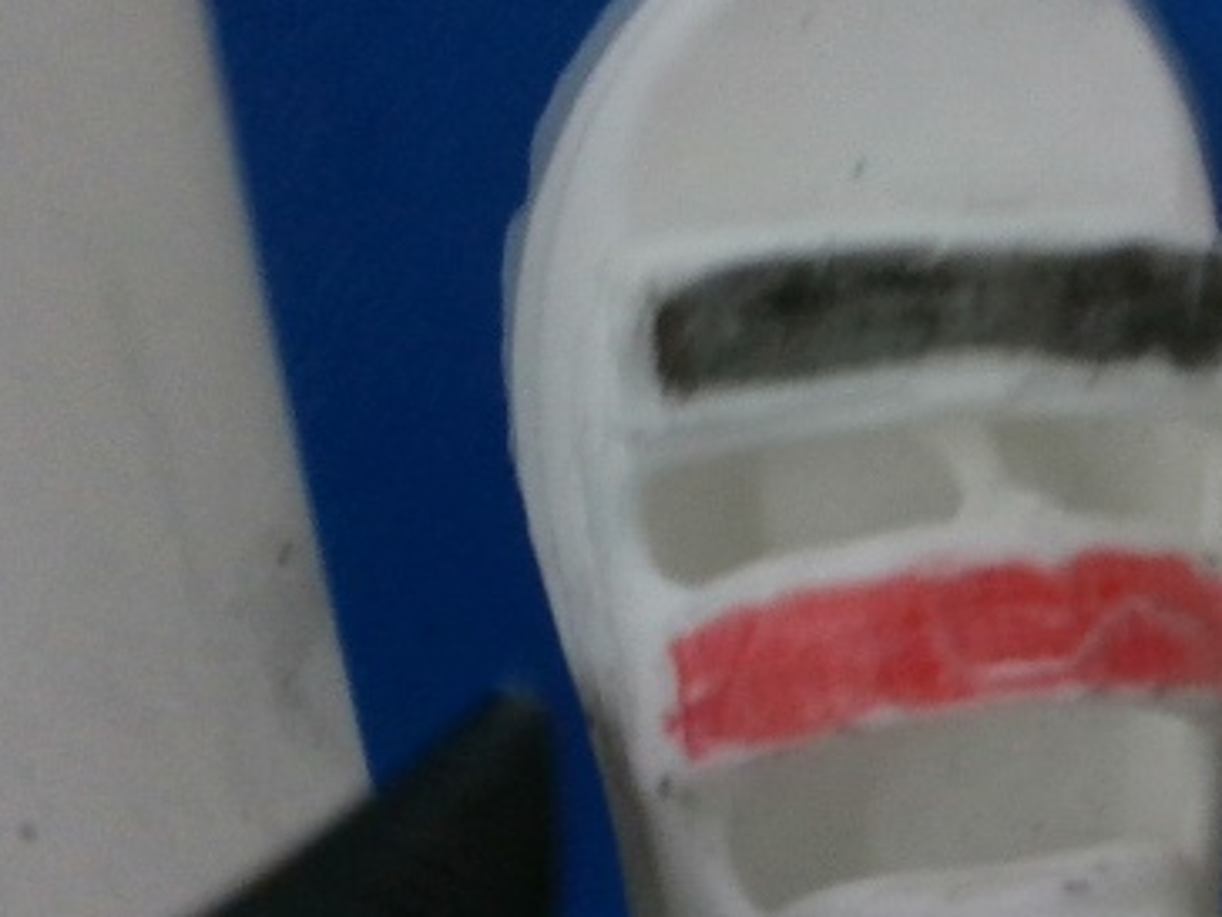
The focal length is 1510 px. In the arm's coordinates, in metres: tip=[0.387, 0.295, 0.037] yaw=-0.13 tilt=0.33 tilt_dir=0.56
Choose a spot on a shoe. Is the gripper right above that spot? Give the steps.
Shoe: pixel (898, 152)
Going straight down, the gripper lands at: (934, 837)
Offset right in the picture ~ -0.001 m
Offset up in the picture ~ 0.052 m
Picture right, in the arm's axes = (cos(yaw), sin(yaw)) = (cos(-0.13), sin(-0.13)) = (0.992, -0.130)
Picture up, in the arm's axes = (-sin(yaw), cos(yaw)) = (0.130, 0.992)
Move = offset right * picture right + offset up * picture up = -0.001 * (0.992, -0.130) + 0.052 * (0.130, 0.992) = (0.006, 0.052) m
Goal = tip + move = (0.387, 0.295) + (0.006, 0.052) = (0.393, 0.347) m
Distance to move = sqrt(0.006**2 + 0.052**2) = 0.052 m
Lined up (within 0.02 m)? 0.052 >= 0.02, so no
